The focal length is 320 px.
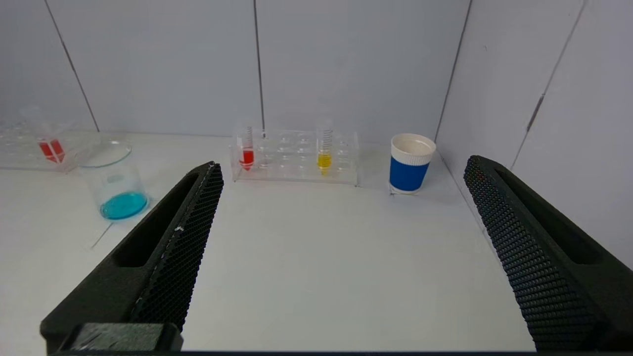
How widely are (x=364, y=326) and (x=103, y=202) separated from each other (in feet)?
1.370

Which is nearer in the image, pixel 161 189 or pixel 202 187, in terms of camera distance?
pixel 202 187

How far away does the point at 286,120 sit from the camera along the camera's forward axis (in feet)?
2.396

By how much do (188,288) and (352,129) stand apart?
0.672 metres

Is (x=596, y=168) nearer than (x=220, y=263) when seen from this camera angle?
Yes

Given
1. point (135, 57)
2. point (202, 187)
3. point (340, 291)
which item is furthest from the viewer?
point (135, 57)

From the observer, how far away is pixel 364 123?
0.729 m

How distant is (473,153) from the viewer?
548 mm

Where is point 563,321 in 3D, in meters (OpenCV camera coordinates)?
(0.056, 0.032, 0.074)

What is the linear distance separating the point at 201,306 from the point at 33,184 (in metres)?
0.435

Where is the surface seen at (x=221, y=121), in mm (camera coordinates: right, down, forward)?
(-223, -138, 738)

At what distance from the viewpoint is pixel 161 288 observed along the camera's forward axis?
3.01 inches

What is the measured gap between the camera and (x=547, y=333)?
0.079 meters

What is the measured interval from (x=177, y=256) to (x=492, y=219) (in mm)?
97

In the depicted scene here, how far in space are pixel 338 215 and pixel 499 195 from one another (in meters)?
0.430

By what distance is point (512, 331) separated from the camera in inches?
14.55

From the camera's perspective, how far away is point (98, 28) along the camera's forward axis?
622 mm

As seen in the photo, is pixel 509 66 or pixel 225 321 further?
pixel 509 66

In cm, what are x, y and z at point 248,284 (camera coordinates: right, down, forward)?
(-9.1, 13.1, 41.3)

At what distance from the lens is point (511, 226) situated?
0.094m

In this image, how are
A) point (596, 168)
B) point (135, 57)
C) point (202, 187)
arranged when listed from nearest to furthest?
point (202, 187) → point (596, 168) → point (135, 57)

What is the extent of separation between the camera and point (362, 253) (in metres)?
0.461

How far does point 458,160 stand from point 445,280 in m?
0.271
